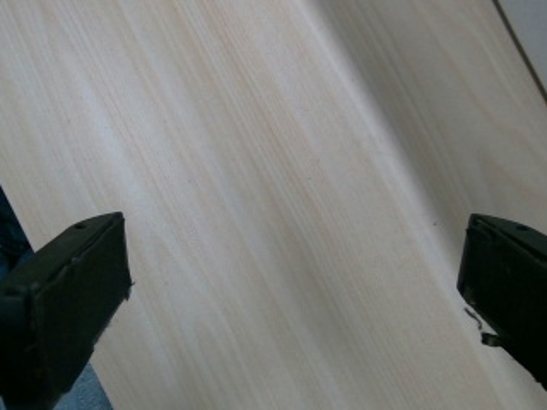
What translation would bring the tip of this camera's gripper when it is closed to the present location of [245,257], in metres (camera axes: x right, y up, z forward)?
(-0.020, -0.021, 0.085)

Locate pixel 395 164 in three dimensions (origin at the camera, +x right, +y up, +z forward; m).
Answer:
(0.065, 0.021, 0.199)

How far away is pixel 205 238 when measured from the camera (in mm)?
198

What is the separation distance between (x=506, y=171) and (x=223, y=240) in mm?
154

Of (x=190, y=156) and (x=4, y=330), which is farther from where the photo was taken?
(x=190, y=156)

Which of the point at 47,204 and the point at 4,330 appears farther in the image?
the point at 47,204

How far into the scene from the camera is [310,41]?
0.656ft

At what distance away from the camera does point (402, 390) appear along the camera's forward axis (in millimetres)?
197

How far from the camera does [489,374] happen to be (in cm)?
19.8

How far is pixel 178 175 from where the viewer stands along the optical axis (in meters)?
0.198

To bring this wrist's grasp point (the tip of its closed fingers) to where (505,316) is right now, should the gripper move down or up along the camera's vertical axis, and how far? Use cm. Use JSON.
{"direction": "down", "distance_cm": 1.7}

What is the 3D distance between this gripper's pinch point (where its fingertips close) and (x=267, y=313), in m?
0.099

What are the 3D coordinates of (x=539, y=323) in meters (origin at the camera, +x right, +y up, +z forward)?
(0.049, -0.022, 0.069)

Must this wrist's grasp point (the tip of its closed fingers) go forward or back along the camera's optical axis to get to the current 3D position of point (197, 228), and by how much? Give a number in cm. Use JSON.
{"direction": "forward", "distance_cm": 8.5}

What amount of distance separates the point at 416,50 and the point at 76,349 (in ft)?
0.673

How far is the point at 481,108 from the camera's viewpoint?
199mm

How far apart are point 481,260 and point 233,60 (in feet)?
0.530

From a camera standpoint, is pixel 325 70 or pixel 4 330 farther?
pixel 325 70

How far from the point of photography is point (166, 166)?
0.199 m

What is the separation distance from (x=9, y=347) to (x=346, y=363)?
17.2cm

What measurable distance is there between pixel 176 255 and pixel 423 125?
14.8cm

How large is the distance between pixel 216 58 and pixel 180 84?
24 millimetres

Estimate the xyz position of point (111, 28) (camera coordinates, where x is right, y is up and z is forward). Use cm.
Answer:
(-8.9, 9.7, 20.0)

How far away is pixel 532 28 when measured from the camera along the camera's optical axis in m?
0.184

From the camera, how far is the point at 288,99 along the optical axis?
0.199 m
